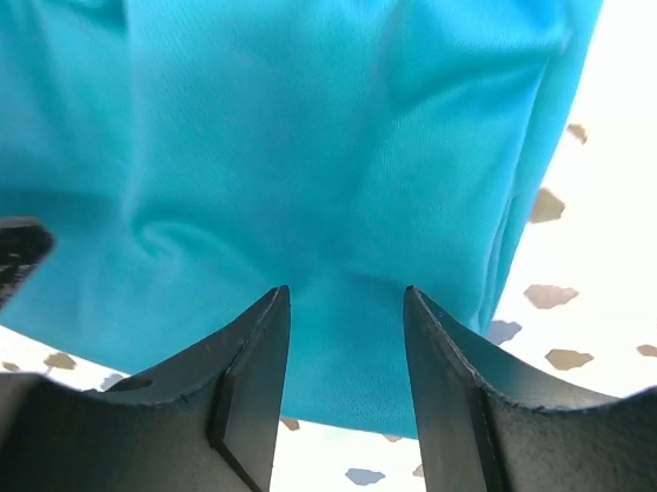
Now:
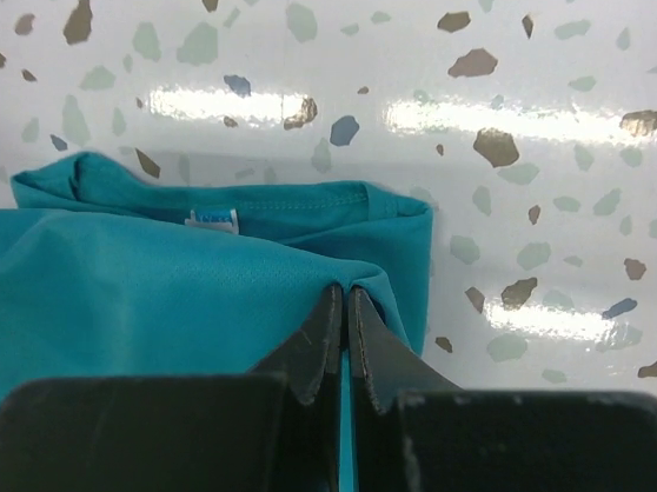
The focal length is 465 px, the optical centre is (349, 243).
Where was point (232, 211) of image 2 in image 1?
out of view
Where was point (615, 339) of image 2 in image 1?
out of view
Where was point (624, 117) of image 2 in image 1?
out of view
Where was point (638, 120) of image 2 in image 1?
out of view
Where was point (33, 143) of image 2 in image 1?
out of view
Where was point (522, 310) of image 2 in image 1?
out of view
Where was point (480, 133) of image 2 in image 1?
out of view
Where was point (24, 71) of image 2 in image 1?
out of view
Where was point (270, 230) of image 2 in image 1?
out of view
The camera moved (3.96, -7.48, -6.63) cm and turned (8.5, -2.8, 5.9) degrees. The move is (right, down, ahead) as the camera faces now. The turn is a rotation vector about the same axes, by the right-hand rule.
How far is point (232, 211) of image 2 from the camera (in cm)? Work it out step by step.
Same point in image 1: out of view, so can't triangulate
Estimated depth ≈ 23.4 cm
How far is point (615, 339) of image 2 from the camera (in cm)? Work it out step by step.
Same point in image 1: out of view, so can't triangulate
Estimated depth ≈ 21.7 cm
